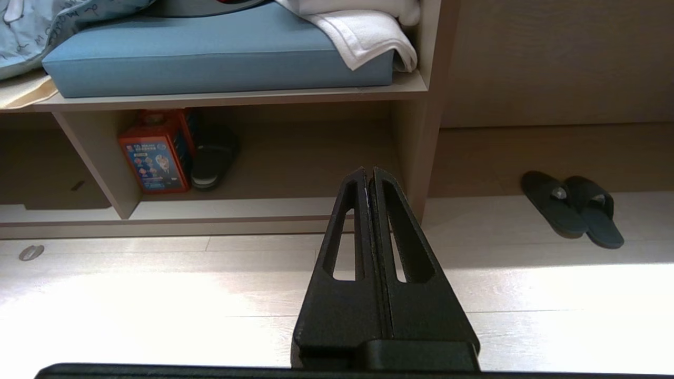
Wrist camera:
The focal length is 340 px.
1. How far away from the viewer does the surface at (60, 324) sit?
31.9 inches
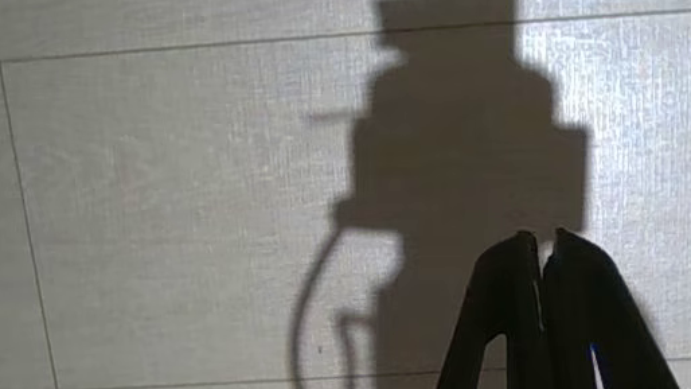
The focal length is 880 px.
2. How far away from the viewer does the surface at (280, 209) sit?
20.6 inches
